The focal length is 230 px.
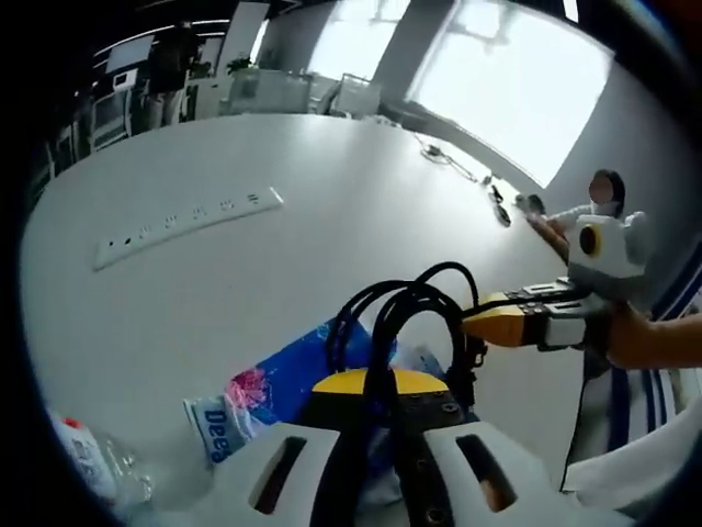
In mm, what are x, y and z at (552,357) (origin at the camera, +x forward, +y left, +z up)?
(294, -310, -150)

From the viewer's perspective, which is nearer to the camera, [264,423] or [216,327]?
[264,423]

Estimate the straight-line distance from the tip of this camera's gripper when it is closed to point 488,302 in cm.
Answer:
10.7

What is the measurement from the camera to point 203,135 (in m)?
0.396

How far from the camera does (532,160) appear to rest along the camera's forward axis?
1520mm

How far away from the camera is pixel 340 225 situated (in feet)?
1.052

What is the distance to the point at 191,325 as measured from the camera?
0.155 meters

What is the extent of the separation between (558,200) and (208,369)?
227.0cm

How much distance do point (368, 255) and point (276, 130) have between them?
514 millimetres

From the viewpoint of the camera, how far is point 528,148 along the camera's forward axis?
4.930 ft

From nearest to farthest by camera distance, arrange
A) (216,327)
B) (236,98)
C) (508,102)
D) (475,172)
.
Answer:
1. (216,327)
2. (475,172)
3. (236,98)
4. (508,102)

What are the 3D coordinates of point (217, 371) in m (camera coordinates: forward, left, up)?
(0.142, 0.124, -0.080)

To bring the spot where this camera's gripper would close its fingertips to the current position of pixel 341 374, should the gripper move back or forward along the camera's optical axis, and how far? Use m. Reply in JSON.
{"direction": "back", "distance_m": 0.024}

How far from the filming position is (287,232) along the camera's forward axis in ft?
0.901

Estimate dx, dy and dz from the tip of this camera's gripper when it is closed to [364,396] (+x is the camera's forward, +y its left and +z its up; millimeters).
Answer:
(-43, 1, 2)

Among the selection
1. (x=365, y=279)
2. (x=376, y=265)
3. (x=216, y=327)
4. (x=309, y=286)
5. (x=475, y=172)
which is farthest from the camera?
(x=475, y=172)

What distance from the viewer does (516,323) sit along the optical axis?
0.134 m

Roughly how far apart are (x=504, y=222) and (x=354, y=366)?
0.668 m

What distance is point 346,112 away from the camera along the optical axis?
56.21 inches

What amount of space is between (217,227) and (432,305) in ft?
0.842

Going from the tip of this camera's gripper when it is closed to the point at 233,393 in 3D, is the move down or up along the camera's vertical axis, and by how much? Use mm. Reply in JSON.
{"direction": "down", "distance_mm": 31}

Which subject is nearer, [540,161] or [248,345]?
[248,345]

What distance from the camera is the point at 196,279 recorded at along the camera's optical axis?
0.185 metres

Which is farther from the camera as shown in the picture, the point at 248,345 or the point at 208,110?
the point at 208,110

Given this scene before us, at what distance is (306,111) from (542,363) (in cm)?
196.7

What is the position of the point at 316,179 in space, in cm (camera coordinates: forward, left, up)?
(38.8, 10.1, 16.3)

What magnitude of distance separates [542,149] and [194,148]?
2.274m
